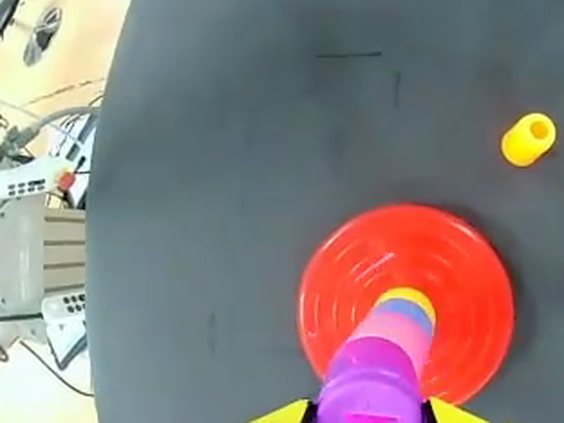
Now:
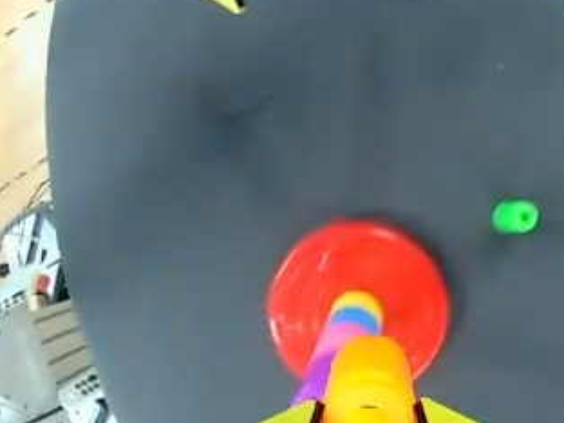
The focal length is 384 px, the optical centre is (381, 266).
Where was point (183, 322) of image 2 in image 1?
[201, 264]
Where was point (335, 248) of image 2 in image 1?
[402, 233]
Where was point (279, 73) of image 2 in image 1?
[397, 30]
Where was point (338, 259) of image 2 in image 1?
[403, 246]
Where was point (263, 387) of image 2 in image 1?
[272, 364]
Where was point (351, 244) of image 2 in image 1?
[422, 234]
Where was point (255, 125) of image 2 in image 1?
[355, 75]
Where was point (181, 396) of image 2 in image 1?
[170, 346]
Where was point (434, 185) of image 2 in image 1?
[532, 200]
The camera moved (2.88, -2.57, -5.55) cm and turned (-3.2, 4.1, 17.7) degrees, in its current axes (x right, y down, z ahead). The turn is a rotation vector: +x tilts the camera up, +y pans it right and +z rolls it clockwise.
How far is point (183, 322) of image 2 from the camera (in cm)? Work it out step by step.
Same point in image 1: (201, 264)
Lens distortion: too large to triangulate
Depth ≈ 37.7 cm
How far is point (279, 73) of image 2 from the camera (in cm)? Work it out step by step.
Same point in image 1: (397, 30)
Lens distortion: too large to triangulate
Depth ≈ 34.0 cm
